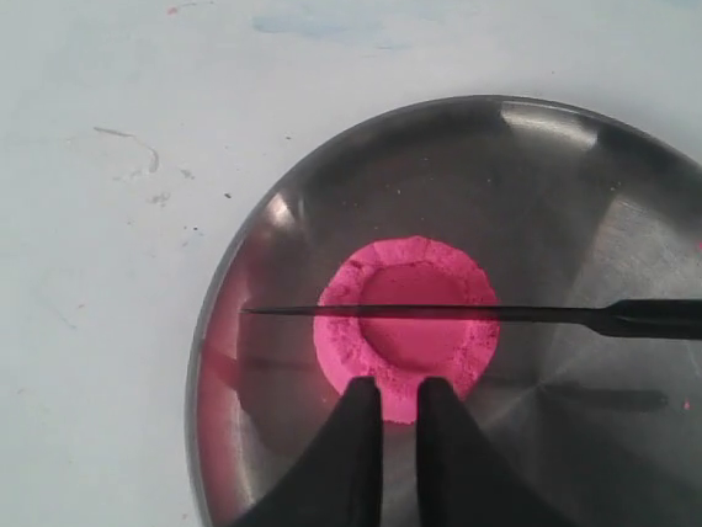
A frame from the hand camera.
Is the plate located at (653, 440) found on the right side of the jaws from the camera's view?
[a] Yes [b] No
[a]
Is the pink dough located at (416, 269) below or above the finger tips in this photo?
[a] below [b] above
[b]
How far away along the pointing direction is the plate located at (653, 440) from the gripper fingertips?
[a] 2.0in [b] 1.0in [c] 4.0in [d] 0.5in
[c]
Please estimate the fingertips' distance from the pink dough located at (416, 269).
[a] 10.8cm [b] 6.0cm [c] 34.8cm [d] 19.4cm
[a]
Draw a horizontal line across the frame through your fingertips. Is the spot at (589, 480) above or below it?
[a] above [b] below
[b]
